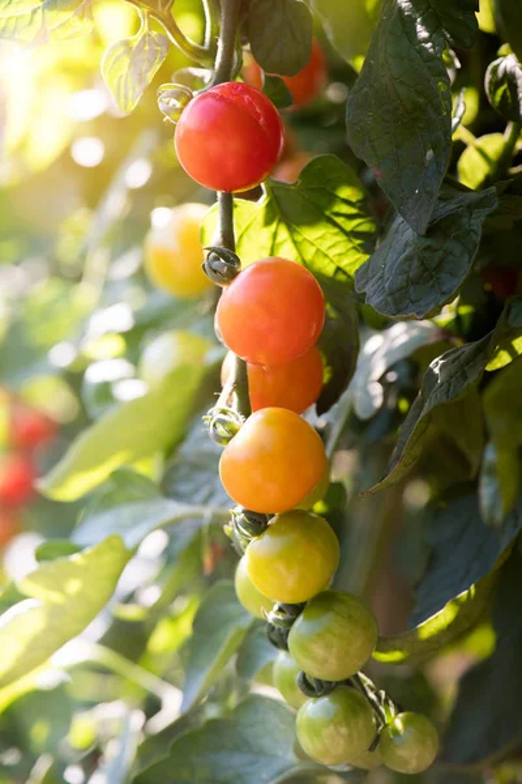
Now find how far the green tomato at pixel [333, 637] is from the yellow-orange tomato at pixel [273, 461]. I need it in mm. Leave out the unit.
52
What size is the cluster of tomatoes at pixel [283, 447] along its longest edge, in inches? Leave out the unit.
7.7
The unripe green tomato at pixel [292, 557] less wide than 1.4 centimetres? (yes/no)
No.
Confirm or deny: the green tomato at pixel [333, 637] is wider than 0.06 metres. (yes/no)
No.
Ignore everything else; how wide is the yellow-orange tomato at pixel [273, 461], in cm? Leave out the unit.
2.9
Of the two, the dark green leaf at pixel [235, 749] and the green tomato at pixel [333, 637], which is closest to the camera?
green tomato
